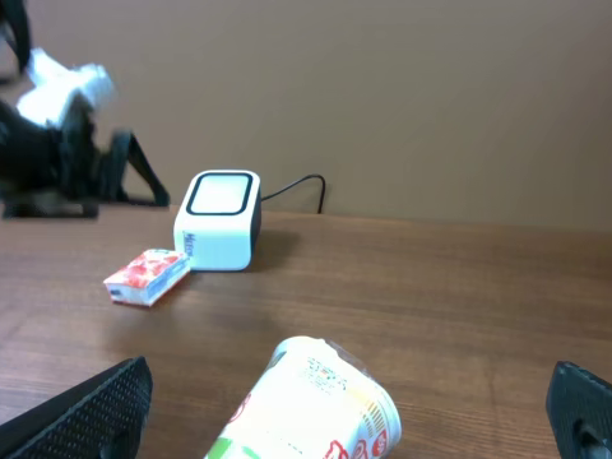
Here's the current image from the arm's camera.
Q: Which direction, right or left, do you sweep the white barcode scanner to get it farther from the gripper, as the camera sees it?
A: left
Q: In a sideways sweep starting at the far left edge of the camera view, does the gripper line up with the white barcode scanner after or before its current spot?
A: before
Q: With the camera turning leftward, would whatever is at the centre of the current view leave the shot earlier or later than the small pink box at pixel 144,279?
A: earlier
